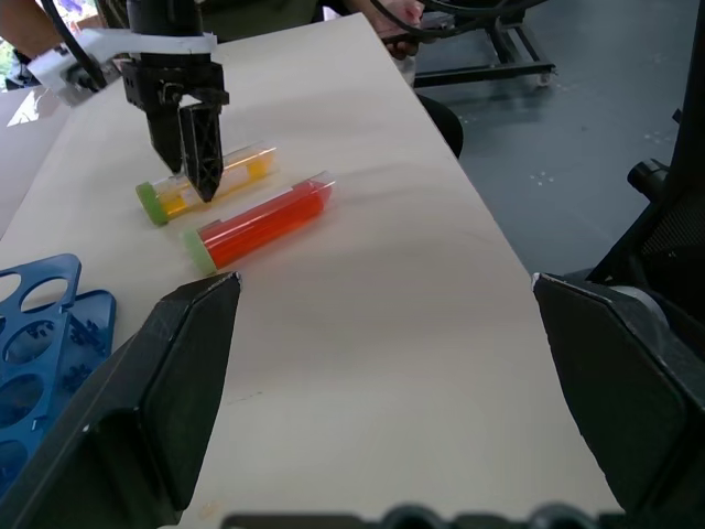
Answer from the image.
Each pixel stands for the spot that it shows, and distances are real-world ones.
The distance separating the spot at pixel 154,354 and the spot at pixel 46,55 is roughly 29.5 centimeters.
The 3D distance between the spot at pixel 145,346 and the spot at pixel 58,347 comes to 20.6 centimeters.
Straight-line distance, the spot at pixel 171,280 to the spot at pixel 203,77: 14.8 centimeters.
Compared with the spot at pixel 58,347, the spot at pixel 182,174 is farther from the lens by 12.8 centimeters.
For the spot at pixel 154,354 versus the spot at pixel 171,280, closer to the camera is the spot at pixel 154,354.
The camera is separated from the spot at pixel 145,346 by 6.6 centimeters.
